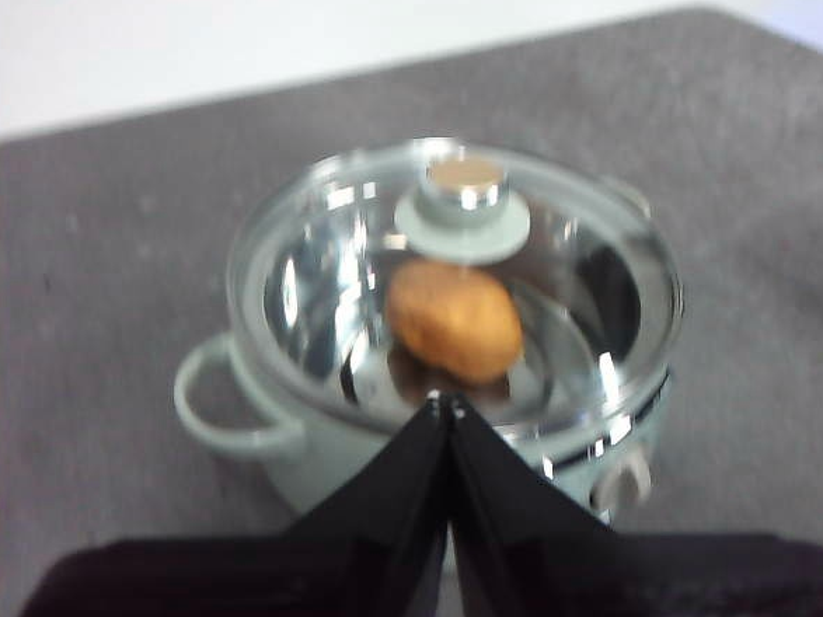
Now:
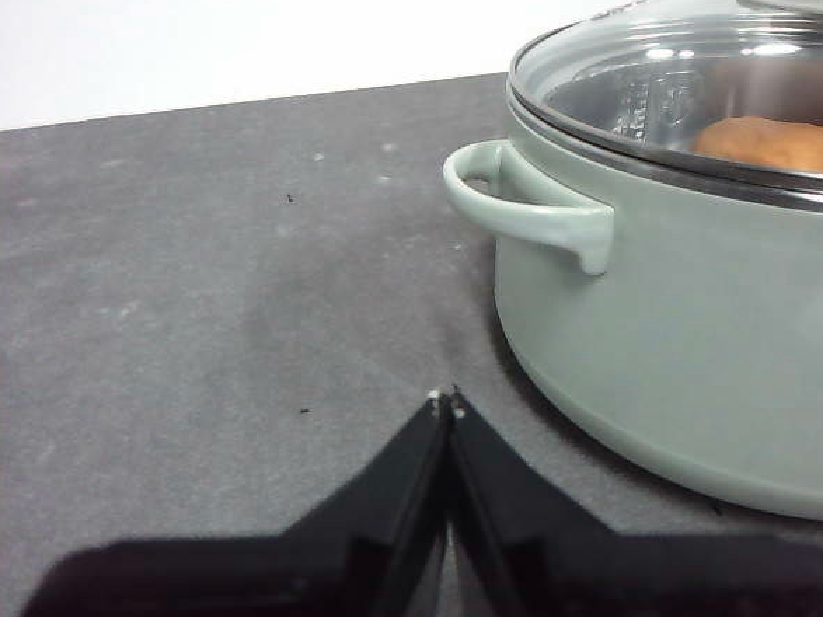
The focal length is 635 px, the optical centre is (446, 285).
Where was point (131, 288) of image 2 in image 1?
out of view
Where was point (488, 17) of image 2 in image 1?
[239, 38]
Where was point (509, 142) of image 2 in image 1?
[233, 340]
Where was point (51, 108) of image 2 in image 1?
out of view
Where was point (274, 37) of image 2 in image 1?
[3, 71]
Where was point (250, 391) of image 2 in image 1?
[38, 526]
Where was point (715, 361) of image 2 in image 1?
hidden
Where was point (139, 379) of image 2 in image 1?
out of view
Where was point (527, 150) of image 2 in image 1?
[245, 359]
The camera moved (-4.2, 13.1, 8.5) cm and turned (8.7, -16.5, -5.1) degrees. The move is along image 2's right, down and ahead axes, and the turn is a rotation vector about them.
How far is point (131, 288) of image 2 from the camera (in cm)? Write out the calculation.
In image 1: out of view, so can't triangulate
Depth ≈ 40.6 cm
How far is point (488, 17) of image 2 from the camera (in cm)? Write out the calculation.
In image 1: (239, 38)
Lens distortion: small
Without the rotation = (239, 38) rotated by (-8.7, 16.5, 5.1) degrees = (450, 144)
Shift in y = 144 - 17 = 127 px
Pixels from centre = 144 - 285 = -141 px
Depth = (focal length * move down - pixels from centre * move ahead) / shift = (635 * 13.1 - (-141) * 8.5) / 127 = (8318.5 - (-1198.5)) / 127 = 9517 / 127 = 74.9 cm
